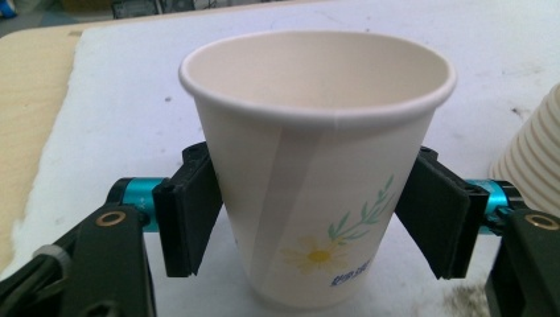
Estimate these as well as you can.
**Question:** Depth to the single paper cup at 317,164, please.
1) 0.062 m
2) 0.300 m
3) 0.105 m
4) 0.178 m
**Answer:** 1) 0.062 m

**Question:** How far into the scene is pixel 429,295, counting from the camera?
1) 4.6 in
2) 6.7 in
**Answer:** 1) 4.6 in

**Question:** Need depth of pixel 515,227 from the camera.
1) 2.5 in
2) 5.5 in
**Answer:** 1) 2.5 in

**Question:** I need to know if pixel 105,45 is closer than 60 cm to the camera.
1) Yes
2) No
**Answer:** 1) Yes

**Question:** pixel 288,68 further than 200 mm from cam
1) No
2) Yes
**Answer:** 1) No

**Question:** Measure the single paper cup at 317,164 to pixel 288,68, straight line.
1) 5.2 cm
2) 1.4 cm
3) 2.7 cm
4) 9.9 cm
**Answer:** 1) 5.2 cm

